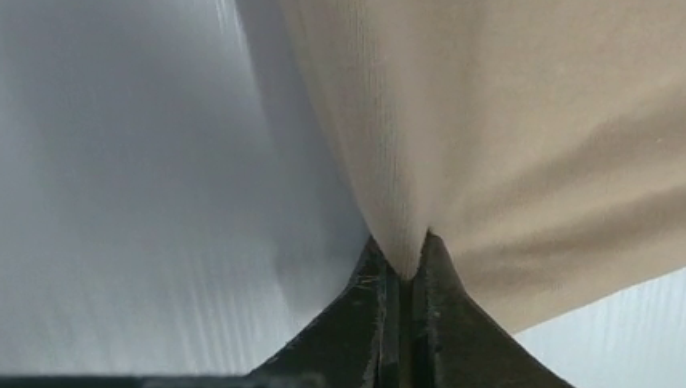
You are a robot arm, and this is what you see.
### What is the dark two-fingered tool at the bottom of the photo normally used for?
It is normally used for gripping and holding objects.

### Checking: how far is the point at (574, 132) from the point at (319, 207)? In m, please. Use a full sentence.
The real-world distance between the point at (574, 132) and the point at (319, 207) is approximately 0.058 metres.

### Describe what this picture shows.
A dark two-fingered gripper pinches a piece of tan fabric above a shiny, silvery-grey surface.

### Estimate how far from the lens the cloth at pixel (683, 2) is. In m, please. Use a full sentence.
Along the camera's viewing axis, the cloth at pixel (683, 2) is 0.139 metres out.

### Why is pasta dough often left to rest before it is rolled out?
Resting relaxes the gluten, which makes the dough easier to roll.

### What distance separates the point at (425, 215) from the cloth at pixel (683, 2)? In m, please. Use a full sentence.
The direct distance between the point at (425, 215) and the cloth at pixel (683, 2) works out to 0.071 metres.

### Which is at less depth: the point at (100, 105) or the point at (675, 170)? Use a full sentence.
Depth-wise, of the point at (100, 105) and the point at (675, 170), the nearer is the point at (100, 105).

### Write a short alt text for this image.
Close-up of a black gripper holding the edge of a beige cloth over a pale grey surface.

